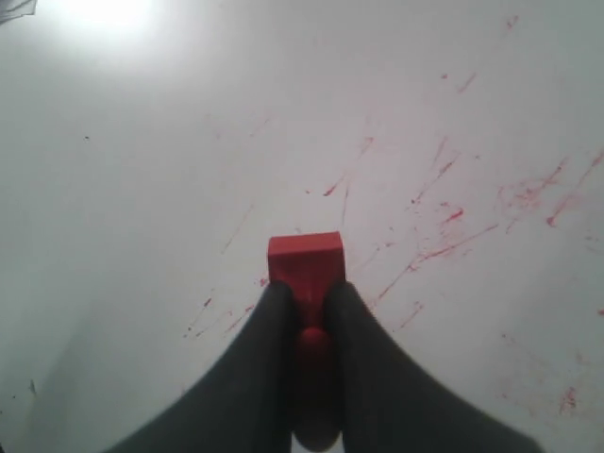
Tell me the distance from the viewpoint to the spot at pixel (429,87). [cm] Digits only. 21.9
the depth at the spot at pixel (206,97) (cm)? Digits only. 29.4
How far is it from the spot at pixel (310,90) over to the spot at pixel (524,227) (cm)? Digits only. 12.8
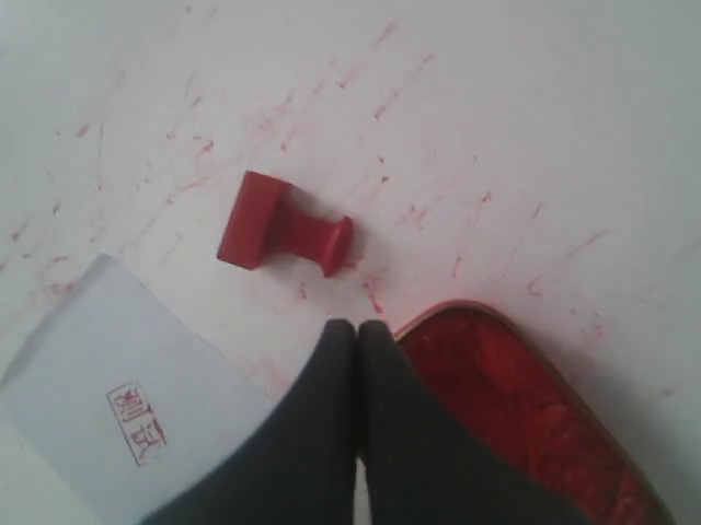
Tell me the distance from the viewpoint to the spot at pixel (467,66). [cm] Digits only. 22.6
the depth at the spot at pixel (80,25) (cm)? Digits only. 26.2
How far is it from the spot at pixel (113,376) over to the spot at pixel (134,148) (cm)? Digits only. 10.8
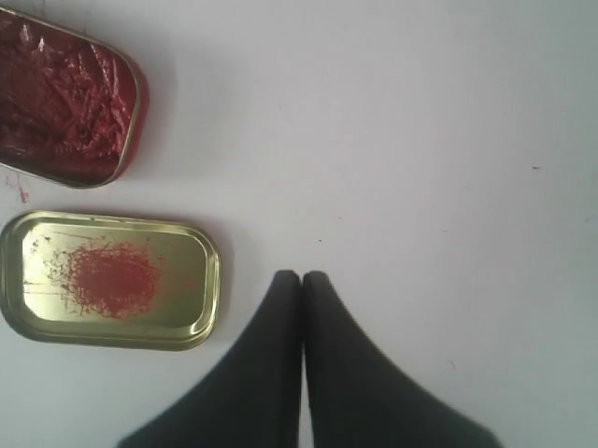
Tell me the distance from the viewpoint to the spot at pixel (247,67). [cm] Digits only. 27.9
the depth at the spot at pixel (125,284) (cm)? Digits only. 29.7
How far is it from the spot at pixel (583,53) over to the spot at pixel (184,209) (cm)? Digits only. 26.4
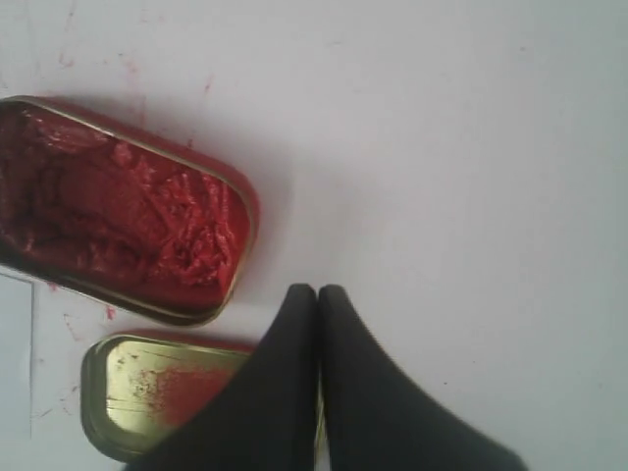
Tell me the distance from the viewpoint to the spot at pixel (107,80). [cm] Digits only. 22.4
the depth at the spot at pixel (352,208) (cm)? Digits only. 23.6
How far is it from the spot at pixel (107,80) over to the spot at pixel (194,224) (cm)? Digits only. 7.7
